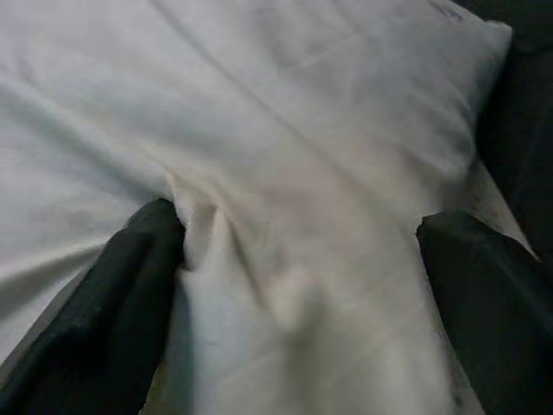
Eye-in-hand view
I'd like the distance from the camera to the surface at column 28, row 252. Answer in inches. 3.4
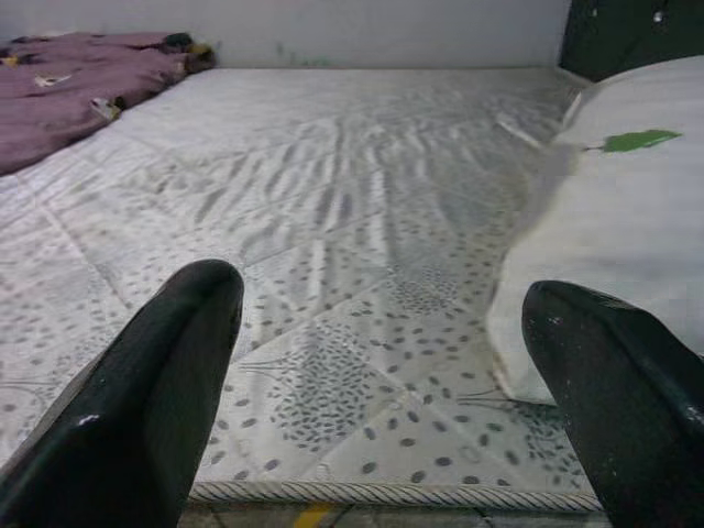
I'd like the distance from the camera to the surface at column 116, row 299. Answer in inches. 14.9
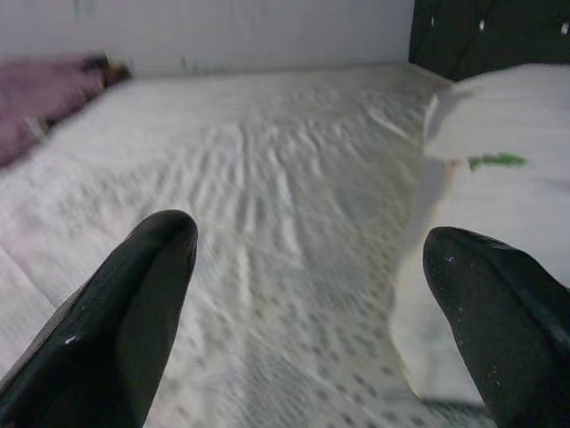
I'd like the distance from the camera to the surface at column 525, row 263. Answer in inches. 2.9
